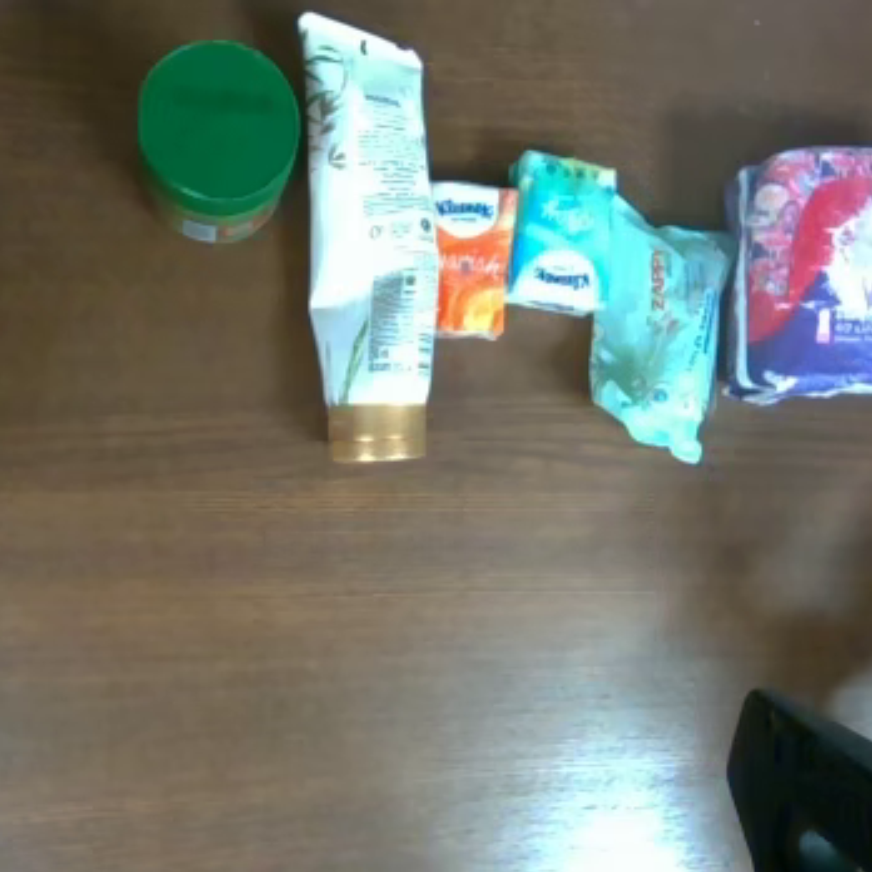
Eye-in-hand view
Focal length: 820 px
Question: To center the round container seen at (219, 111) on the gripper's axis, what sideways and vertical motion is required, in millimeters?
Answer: 48 mm left / 52 mm up

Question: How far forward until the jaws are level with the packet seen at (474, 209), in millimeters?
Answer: 349 mm

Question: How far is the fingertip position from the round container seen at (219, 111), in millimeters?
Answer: 294 mm

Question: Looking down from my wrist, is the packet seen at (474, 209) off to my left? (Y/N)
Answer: N

